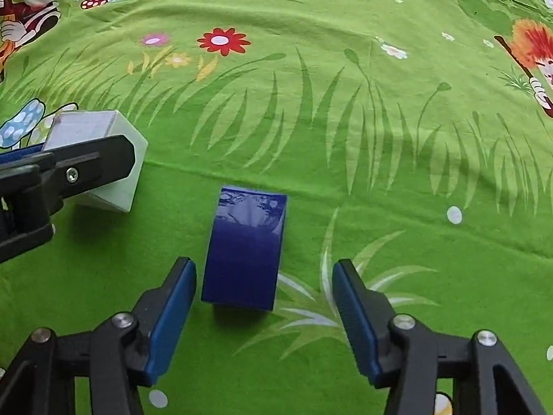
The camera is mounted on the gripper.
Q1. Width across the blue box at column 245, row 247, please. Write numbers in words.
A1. Twenty-eight millimetres.

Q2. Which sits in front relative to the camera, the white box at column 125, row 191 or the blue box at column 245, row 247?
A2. The blue box.

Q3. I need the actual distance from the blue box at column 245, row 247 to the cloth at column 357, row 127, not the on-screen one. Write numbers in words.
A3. Ninety-five millimetres.

